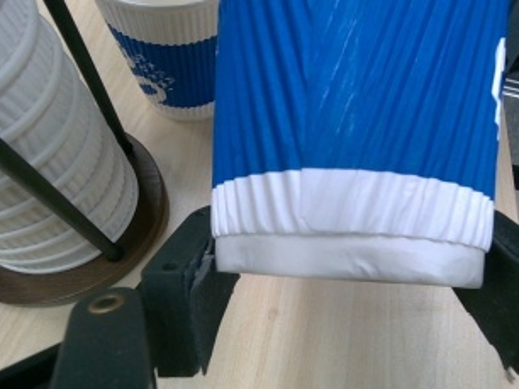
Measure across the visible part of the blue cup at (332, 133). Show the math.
True size ≈ 5.3 cm
Opposite edges: (214, 126), (497, 145)
Size in the image = √((497 - 214)² + (145 - 126)²) = 284 px
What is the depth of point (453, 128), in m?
0.064
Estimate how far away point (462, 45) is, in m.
0.062
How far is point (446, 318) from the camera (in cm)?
20.9
